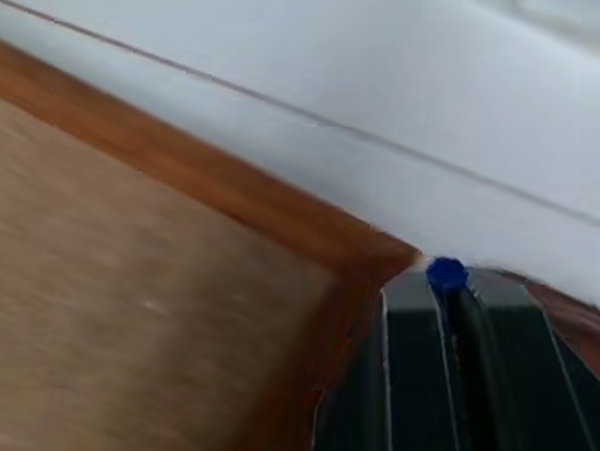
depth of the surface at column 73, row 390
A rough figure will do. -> 16 cm
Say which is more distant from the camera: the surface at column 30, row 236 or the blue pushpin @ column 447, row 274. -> the surface at column 30, row 236
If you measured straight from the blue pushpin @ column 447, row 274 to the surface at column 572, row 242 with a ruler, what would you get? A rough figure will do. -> 14 cm
